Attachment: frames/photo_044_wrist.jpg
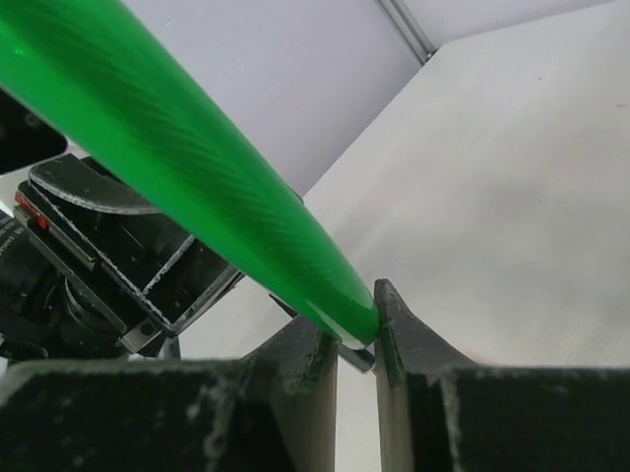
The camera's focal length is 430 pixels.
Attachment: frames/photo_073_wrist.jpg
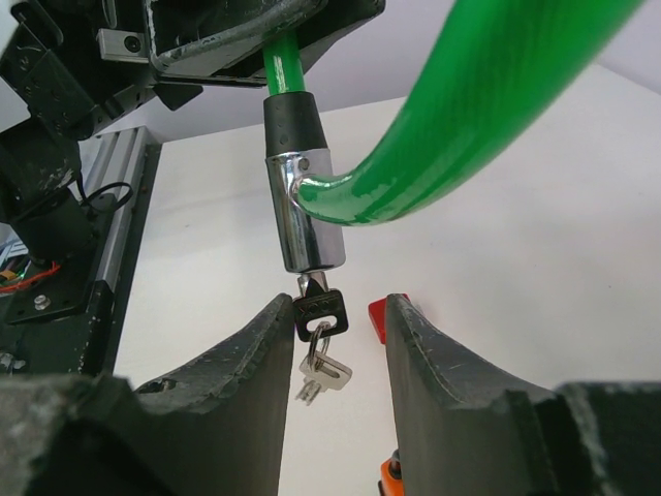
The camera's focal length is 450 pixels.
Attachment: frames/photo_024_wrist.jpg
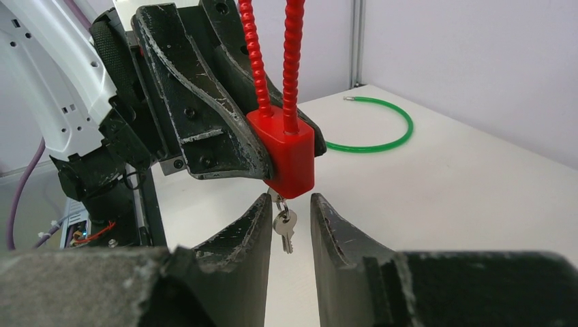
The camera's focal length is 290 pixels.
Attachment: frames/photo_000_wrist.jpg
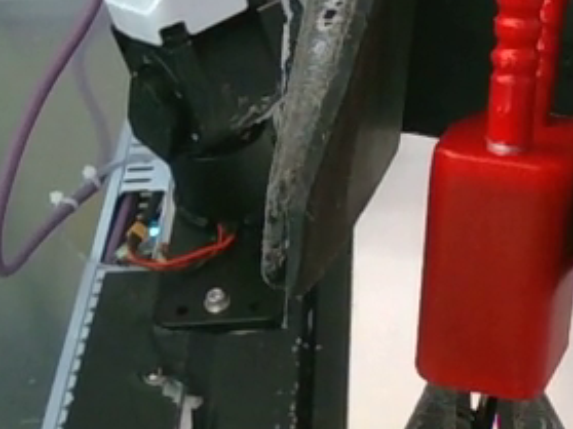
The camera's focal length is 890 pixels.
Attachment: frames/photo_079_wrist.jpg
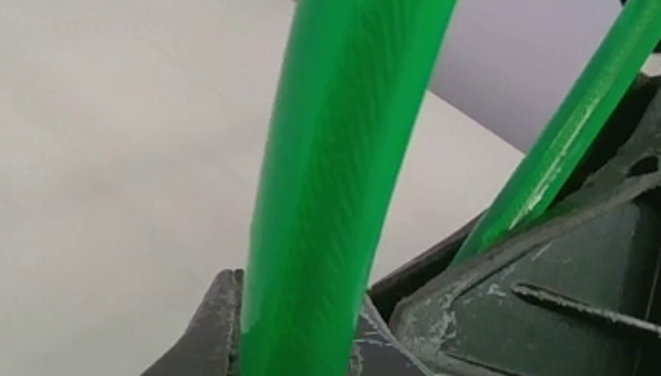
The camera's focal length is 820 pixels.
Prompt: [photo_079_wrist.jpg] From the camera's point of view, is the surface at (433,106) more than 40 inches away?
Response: No

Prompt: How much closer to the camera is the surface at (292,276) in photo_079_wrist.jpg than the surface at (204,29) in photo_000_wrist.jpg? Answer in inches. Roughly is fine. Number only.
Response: 14

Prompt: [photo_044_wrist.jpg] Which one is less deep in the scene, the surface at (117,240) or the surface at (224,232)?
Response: surface at (224,232)

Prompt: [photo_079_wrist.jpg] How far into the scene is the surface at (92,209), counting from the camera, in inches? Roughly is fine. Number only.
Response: 18

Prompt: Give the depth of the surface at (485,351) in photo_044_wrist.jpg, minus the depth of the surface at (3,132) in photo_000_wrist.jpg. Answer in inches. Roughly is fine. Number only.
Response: -15

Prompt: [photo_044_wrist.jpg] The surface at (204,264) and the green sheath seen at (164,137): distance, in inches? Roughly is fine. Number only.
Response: 6

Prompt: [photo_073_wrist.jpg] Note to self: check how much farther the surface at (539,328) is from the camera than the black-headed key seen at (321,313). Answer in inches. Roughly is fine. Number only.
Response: 8

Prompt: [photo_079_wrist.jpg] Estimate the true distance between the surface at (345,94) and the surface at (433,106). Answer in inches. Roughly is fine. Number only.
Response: 27

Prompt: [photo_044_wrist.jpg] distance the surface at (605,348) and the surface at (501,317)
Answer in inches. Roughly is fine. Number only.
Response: 3

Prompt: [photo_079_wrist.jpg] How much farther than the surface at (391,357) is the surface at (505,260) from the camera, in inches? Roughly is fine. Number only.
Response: 4

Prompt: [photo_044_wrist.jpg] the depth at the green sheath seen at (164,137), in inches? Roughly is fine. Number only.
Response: 2

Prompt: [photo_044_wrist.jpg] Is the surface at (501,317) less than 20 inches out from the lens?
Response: Yes

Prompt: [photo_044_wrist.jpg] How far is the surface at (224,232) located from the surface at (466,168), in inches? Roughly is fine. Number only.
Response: 17

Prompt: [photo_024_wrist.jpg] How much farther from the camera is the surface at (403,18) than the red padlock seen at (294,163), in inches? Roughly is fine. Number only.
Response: 26

